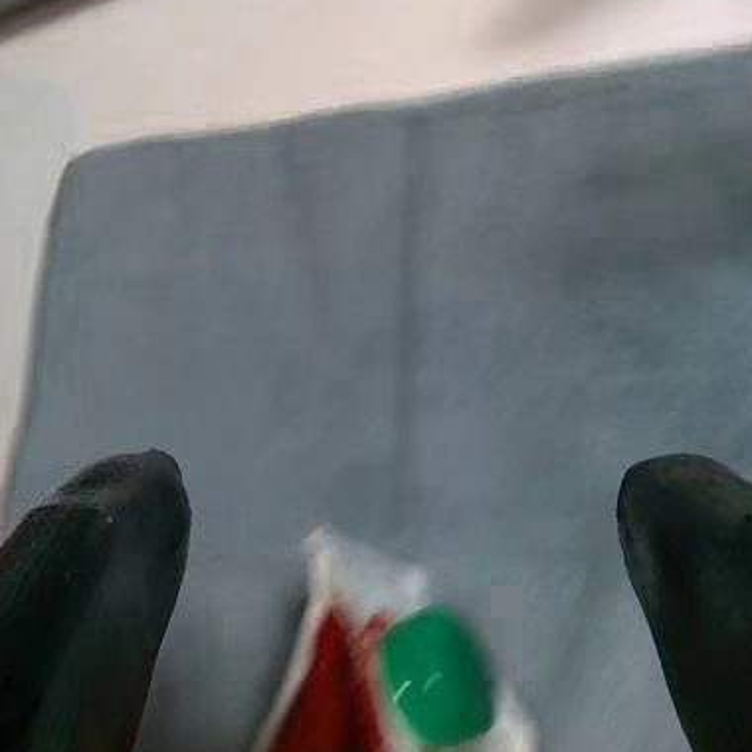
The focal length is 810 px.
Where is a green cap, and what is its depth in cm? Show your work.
Position in the image: (438, 677)
Opposite edges: (406, 617), (468, 741)
Apparent size = sqrt((468 - 406)^2 + (741 - 617)^2) = 139 px
Actual size: about 3.0 cm
Depth = focal length * actual size / apparent size = 810 * 3.0 / 139 = 17.5 cm
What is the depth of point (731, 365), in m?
0.20
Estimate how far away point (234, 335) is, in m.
0.27
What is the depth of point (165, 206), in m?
0.29
